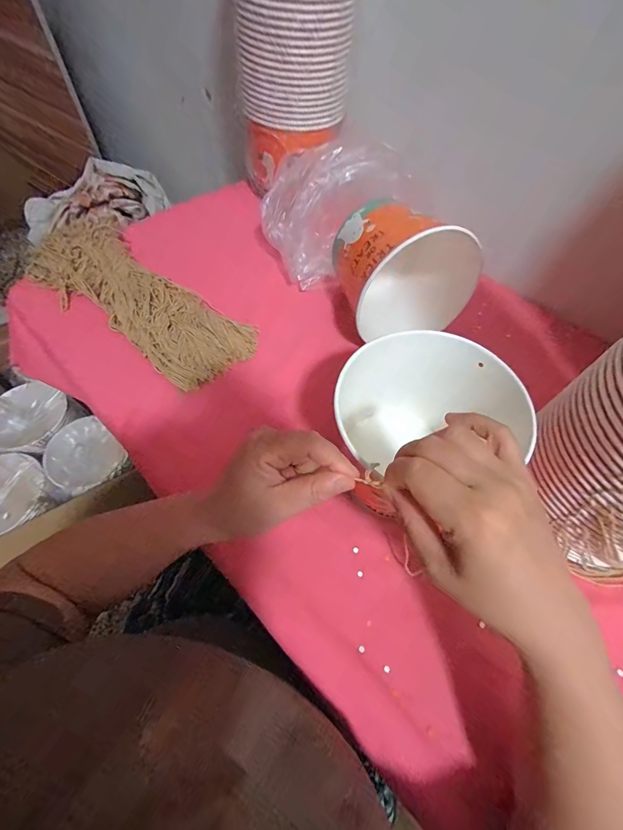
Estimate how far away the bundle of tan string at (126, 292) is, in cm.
48.6
